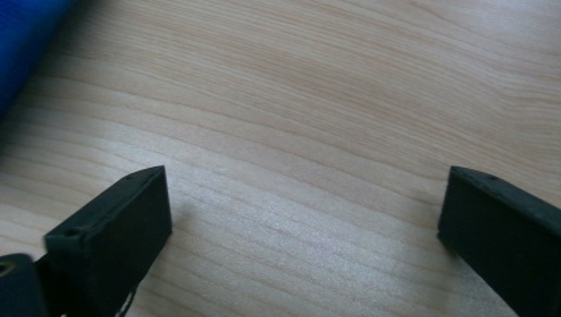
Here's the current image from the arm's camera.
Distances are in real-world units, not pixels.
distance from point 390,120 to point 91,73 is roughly 133 mm
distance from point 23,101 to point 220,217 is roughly 102 mm
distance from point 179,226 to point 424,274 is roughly 82 mm
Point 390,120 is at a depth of 117 mm.
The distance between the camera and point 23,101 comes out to 122 mm.
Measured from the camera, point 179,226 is 98 mm away.
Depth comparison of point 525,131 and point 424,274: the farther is point 525,131.
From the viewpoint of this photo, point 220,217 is 100 mm away.
